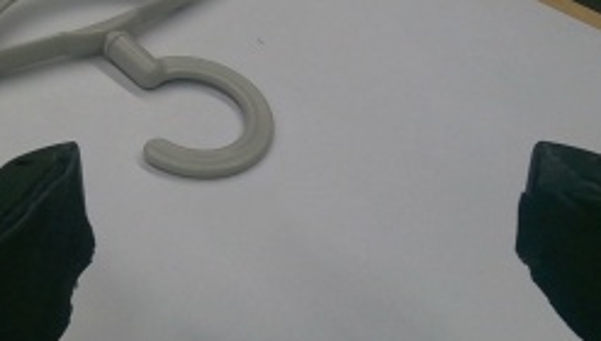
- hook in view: Yes.
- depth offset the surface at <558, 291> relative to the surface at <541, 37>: -27 centimetres.
